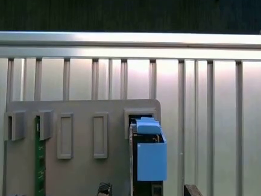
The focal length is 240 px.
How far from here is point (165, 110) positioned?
0.326 m

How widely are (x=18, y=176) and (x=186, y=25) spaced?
1.041m

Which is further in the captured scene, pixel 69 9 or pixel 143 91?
pixel 69 9

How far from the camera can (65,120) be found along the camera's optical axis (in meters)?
0.313

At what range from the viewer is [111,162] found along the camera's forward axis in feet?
1.040

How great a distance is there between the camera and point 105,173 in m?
0.317

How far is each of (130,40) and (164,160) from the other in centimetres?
20.3

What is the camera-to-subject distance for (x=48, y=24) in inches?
45.69

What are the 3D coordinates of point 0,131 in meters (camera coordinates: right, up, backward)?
(-0.178, -0.045, -0.328)

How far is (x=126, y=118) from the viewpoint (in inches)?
11.78

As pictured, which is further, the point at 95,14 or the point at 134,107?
the point at 95,14

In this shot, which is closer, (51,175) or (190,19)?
(51,175)

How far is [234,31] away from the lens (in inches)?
45.34

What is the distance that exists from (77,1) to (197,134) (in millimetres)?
1050

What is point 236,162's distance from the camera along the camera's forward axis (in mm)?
324

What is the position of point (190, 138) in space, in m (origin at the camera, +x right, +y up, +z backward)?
(0.082, -0.056, -0.325)
